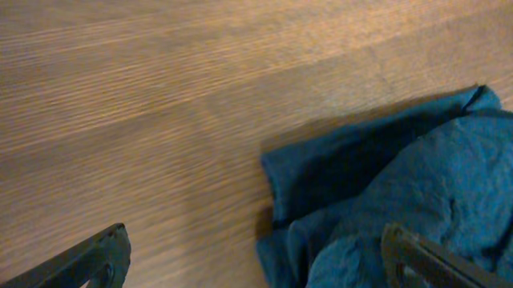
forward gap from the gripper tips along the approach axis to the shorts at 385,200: 4.9 centimetres
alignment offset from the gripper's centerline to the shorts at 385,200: right: 7.5 centimetres and down: 2.2 centimetres
